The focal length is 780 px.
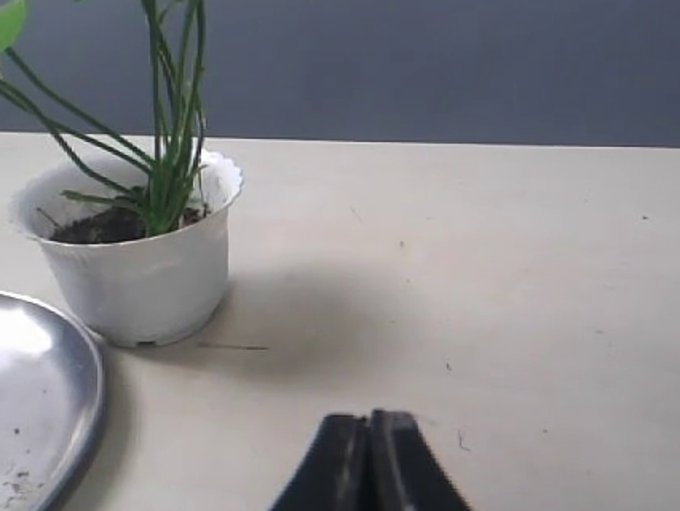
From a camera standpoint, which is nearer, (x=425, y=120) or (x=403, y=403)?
(x=403, y=403)

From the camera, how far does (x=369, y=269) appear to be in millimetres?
518

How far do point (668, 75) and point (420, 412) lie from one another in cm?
61.7

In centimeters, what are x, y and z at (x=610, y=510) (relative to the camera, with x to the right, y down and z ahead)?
(11.9, 11.2, 34.2)

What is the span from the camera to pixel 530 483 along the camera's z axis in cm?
35.7

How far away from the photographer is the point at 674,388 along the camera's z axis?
402 millimetres

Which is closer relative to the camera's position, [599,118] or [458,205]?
[458,205]

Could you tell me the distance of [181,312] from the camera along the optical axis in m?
0.45

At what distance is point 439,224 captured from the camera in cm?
56.2

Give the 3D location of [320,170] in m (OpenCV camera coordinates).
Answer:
(-0.016, -0.071, 0.651)

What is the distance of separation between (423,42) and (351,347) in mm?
536

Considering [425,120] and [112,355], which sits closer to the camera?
[112,355]

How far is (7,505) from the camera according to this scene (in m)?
0.37

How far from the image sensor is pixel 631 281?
1.592 feet

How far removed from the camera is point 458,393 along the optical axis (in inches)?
16.15

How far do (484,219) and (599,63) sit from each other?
0.40 m

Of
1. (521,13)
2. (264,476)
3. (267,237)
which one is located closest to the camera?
(264,476)

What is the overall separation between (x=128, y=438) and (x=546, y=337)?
0.23 m

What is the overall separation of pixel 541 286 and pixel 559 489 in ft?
0.53

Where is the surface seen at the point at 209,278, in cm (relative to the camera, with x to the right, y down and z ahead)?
(-7.5, 1.3, 45.7)

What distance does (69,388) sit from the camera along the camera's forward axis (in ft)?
1.40

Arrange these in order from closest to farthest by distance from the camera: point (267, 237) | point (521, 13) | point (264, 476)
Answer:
point (264, 476)
point (267, 237)
point (521, 13)

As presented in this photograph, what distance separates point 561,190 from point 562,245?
0.08m
